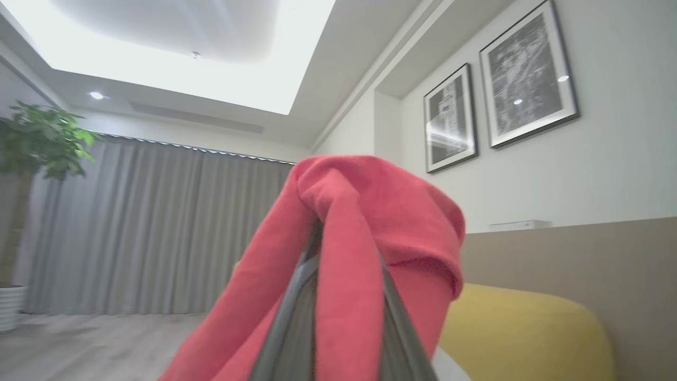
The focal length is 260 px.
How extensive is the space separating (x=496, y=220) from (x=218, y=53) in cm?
249.7

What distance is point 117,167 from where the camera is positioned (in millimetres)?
2986

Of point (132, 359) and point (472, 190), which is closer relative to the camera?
point (472, 190)

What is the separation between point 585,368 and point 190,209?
11.811ft

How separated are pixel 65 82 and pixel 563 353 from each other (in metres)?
4.173

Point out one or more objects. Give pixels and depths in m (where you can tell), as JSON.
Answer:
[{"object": "grey curtain", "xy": [148, 227], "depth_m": 2.999}, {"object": "garment", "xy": [369, 211]}, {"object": "lit ceiling", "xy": [174, 58], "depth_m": 2.277}]

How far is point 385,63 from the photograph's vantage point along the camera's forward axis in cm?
205.4

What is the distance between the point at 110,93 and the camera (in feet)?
8.884

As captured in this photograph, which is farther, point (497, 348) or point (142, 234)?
point (142, 234)

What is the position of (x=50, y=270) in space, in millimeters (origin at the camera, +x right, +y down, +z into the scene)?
(-3022, 722, 2550)

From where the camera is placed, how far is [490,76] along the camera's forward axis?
142.6 centimetres

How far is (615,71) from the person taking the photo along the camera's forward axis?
2.979 feet

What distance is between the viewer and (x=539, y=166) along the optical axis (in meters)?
1.149

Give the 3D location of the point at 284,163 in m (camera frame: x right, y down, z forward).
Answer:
(-0.794, -0.562, 3.800)

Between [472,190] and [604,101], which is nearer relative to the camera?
[604,101]

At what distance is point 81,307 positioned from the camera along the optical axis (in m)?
2.598

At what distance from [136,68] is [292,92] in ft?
4.819

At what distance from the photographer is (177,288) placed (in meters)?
2.999
